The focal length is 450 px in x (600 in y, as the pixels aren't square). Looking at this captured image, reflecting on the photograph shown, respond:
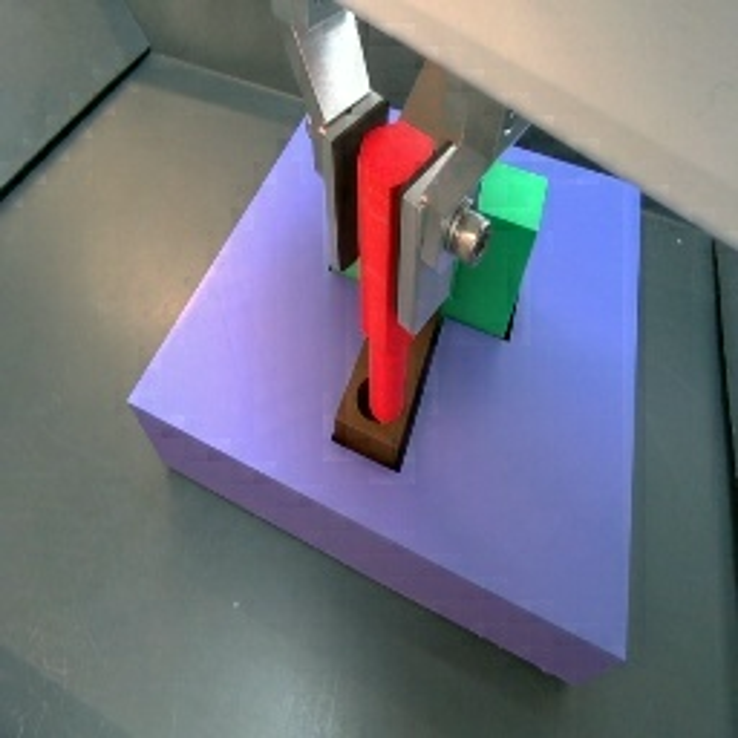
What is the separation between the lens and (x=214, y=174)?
0.377 m

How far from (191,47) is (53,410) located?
312mm

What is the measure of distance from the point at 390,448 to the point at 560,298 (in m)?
0.124

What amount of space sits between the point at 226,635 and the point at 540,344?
19.3 centimetres

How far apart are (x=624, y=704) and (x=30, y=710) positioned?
274 millimetres

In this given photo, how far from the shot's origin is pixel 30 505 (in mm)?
247

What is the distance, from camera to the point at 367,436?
0.199 m

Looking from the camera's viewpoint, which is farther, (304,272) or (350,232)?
(304,272)

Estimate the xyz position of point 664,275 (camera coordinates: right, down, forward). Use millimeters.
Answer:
(228, -53, 334)

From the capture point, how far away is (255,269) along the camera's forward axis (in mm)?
255

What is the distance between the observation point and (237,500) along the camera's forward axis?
0.783 ft

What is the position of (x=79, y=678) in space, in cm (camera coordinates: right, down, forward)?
(-13.3, 11.0, 21.0)

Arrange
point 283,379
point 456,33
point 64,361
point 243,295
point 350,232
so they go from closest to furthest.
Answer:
point 456,33 → point 350,232 → point 283,379 → point 243,295 → point 64,361

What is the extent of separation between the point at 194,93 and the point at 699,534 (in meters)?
0.476

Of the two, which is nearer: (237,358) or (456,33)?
(456,33)

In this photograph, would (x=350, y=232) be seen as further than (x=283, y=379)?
No

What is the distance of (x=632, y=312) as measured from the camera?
24.5 cm

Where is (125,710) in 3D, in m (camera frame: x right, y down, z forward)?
(-0.108, 0.118, 0.204)

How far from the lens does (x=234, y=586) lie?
23.0 cm

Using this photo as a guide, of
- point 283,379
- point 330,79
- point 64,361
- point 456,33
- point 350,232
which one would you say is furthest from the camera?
point 64,361

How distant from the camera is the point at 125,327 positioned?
0.303 meters

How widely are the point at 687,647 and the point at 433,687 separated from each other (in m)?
0.128

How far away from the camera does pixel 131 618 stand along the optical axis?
0.222m
